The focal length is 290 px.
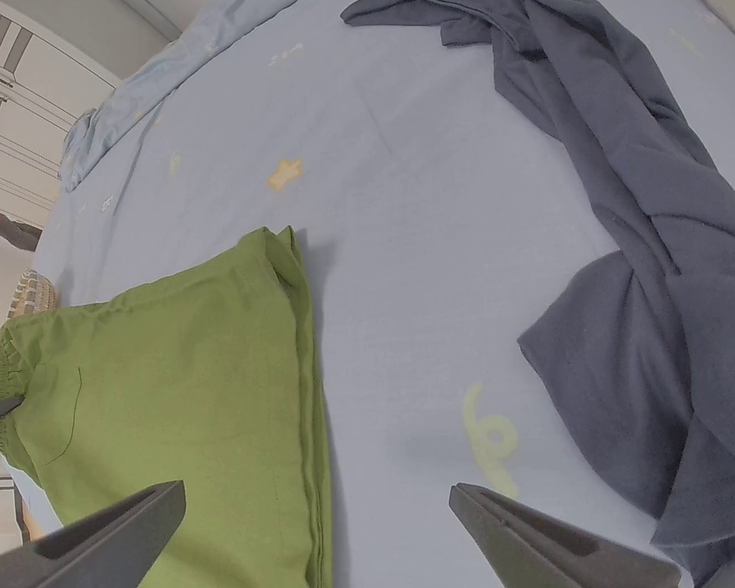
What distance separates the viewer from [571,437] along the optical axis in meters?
0.11

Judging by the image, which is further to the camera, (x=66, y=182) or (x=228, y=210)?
(x=66, y=182)

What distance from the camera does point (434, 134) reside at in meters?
0.20

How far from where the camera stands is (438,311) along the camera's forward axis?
0.495 ft

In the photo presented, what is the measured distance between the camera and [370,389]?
14.7cm

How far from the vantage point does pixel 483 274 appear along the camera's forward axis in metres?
0.15

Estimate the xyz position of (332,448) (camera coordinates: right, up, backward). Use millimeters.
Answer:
(-17, -82, -140)

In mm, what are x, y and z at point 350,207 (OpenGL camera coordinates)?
(-10, 57, -194)

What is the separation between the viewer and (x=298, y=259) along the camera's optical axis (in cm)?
18.5

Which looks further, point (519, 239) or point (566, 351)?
point (519, 239)

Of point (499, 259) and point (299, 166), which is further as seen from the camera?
point (299, 166)

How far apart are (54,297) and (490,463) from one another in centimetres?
67.7

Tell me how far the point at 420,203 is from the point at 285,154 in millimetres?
136

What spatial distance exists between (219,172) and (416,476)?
0.31 meters

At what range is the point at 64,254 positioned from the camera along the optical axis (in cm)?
44.7

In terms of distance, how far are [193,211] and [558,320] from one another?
31.2 cm

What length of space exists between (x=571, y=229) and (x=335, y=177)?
0.502ft

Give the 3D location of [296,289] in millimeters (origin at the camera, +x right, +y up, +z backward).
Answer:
(-43, 4, -176)

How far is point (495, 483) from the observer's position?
11.3 centimetres

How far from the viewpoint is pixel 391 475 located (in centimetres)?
12.7

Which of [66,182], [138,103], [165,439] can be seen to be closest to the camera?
[165,439]

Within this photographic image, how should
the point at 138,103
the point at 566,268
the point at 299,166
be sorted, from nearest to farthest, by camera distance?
1. the point at 566,268
2. the point at 299,166
3. the point at 138,103

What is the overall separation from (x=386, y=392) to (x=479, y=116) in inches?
7.56
